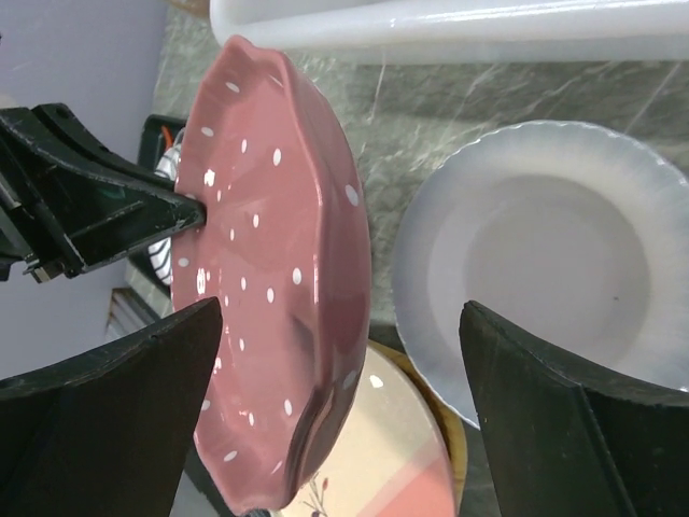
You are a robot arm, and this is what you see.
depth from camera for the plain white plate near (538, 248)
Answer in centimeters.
26.9cm.
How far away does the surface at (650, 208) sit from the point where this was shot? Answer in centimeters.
20.8cm.
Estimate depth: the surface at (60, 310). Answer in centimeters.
73.8cm.
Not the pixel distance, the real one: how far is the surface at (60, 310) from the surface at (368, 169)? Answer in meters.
0.667m.
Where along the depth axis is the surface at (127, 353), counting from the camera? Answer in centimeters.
9.4cm.
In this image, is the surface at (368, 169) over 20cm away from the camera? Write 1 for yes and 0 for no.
1
